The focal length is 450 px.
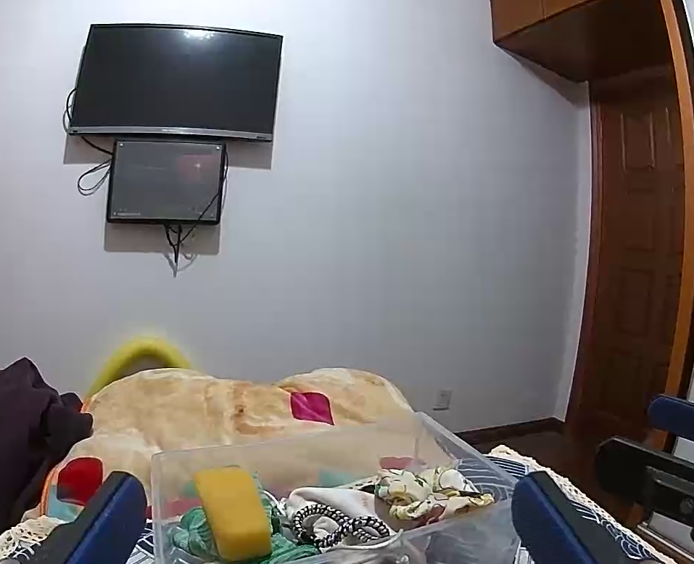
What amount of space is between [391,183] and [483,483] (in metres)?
1.612

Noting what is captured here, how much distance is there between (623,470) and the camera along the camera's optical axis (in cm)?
11.4

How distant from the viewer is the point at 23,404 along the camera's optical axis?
0.570 metres

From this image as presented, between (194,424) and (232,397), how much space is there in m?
0.109

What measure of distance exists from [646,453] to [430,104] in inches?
78.03

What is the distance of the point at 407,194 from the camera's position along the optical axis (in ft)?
6.100

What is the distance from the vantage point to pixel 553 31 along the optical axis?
174.4 centimetres

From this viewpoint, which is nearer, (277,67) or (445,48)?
(277,67)

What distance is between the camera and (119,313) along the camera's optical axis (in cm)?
144.0

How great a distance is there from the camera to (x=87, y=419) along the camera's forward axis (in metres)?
0.659

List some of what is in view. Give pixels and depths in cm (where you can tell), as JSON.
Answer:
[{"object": "TV", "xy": [175, 80], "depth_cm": 138.5}, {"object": "yellow sponge", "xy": [233, 523], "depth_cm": 22.0}, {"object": "tan blanket", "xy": [244, 403], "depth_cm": 81.6}, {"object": "black-and-white hair tie", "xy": [331, 523]}]

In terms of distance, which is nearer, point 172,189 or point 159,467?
point 159,467

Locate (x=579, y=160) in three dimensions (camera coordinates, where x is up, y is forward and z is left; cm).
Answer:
(75.4, 231.1, -135.2)

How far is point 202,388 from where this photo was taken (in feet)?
2.712

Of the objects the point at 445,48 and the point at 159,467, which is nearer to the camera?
the point at 159,467

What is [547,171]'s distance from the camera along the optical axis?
219.9 cm

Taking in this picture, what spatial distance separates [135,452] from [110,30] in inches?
57.41

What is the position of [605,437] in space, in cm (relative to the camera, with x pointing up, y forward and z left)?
(-78.7, 202.6, -142.1)
